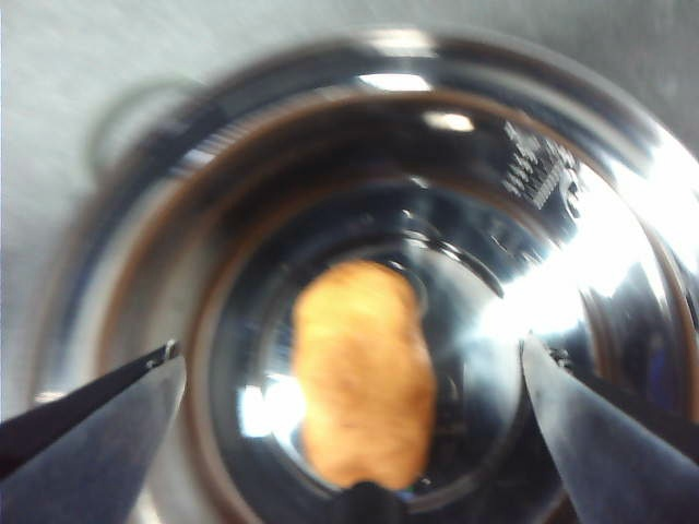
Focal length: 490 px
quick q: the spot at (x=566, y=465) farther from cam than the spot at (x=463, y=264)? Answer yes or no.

no

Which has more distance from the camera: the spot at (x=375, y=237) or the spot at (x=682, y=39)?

the spot at (x=682, y=39)

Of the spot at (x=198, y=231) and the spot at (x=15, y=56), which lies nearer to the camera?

the spot at (x=198, y=231)

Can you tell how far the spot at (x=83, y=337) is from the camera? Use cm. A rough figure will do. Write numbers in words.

seventeen centimetres

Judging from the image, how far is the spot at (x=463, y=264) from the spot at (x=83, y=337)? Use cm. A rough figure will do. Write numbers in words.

eighteen centimetres

